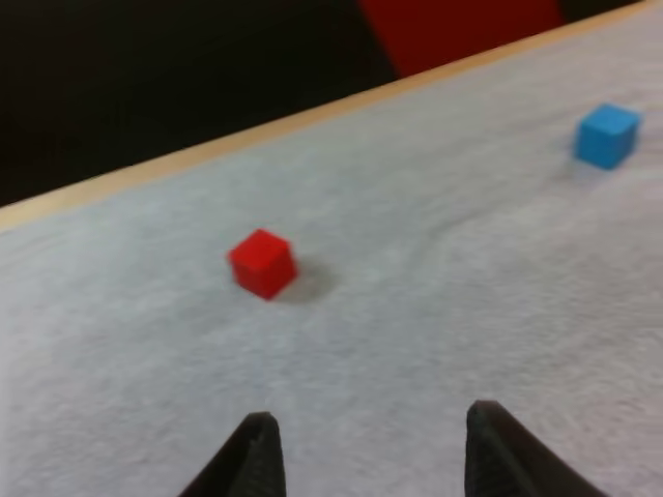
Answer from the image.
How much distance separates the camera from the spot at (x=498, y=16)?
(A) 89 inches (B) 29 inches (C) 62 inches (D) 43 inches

D

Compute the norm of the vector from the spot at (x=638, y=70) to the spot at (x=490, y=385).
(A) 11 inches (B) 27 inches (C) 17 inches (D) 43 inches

C

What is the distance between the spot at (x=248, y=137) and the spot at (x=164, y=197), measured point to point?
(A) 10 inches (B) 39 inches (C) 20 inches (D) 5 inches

D

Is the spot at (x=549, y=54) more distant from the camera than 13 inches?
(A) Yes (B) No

A

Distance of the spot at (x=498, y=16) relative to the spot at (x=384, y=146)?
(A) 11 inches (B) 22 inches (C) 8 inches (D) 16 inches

B

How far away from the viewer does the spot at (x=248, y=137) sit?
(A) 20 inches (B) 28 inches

B

